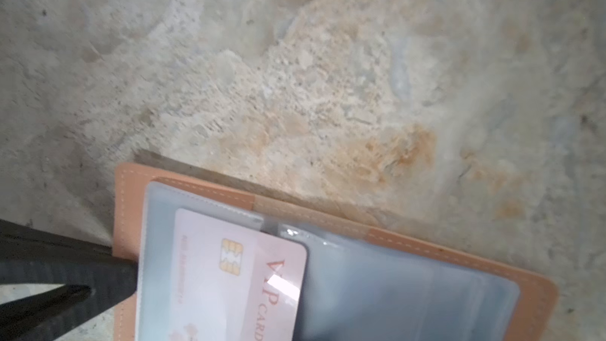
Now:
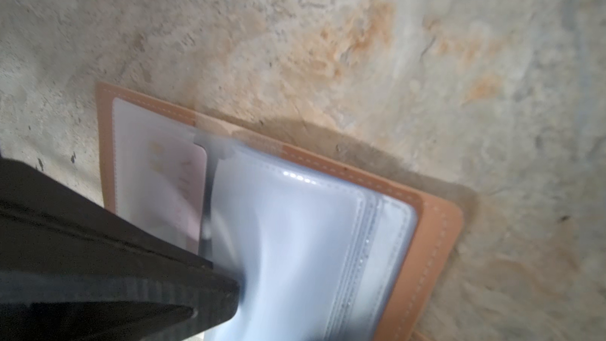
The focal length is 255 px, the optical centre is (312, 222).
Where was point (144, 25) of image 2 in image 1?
[155, 101]
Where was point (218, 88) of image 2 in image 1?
[248, 176]
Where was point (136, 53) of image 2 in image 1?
[142, 128]
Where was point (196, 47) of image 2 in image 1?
[224, 133]
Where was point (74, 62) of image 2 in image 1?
[45, 123]
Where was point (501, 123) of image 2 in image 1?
[523, 237]
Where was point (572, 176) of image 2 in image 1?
[575, 280]
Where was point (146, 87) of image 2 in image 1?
[152, 162]
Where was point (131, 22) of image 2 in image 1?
[138, 96]
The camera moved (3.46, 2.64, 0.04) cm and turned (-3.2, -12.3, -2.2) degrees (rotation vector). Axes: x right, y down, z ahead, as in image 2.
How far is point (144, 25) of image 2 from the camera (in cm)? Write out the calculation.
In image 1: (155, 101)
Lens distortion: small, but non-square pixels can throw off triangulation
Depth ≈ 11.0 cm
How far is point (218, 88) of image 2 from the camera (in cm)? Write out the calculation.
In image 1: (248, 176)
Lens distortion: small, but non-square pixels can throw off triangulation
Depth ≈ 10.0 cm
